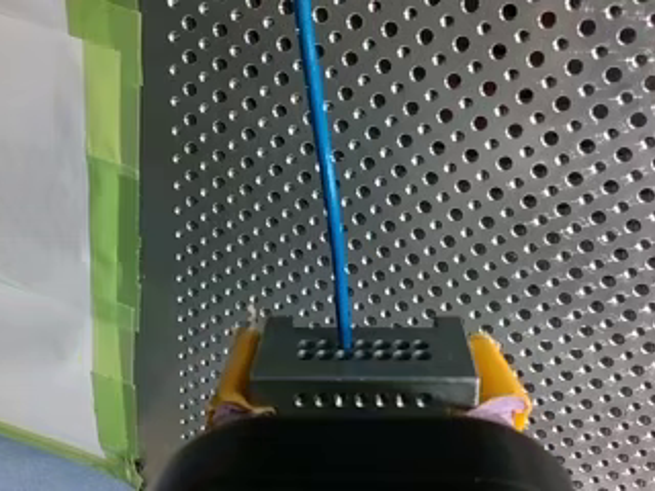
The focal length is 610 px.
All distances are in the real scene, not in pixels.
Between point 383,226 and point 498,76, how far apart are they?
11.9cm

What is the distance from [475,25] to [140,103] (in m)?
0.220

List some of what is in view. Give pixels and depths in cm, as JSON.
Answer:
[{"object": "perforated table", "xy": [635, 205], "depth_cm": 34.9}]

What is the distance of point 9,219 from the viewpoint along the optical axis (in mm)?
515

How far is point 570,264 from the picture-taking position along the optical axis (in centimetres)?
37.8

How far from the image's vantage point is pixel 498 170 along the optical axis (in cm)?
36.3

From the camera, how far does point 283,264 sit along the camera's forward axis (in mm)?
446

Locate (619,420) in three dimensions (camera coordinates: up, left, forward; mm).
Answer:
(-123, -206, 425)

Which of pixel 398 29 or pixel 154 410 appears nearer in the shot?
pixel 398 29

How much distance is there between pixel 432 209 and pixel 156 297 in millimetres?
241

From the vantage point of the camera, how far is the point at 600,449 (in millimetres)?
446

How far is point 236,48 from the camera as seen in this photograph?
37.7 centimetres

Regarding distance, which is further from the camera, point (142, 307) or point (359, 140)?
point (142, 307)

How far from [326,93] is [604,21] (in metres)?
0.155

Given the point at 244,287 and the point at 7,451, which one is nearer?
the point at 244,287

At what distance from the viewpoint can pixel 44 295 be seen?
0.546m

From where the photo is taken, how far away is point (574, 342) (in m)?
0.405

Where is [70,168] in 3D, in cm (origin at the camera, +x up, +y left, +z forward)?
(5.6, 18.7, 46.3)
